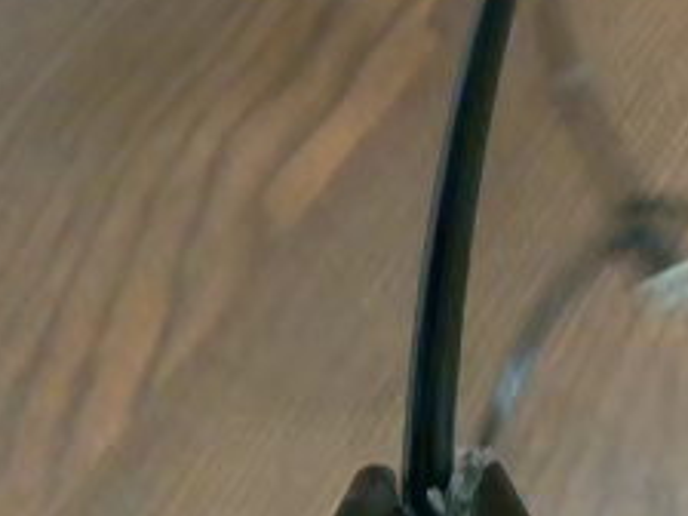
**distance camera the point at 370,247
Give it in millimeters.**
Approx. 373 mm

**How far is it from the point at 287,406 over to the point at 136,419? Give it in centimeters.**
Approx. 5.6 cm

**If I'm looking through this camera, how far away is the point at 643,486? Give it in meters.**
Approx. 0.338 m

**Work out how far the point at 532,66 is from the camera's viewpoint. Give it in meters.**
Approx. 0.377 m

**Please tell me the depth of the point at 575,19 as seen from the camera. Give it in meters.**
Approx. 0.378 m

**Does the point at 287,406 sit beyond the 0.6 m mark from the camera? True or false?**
False

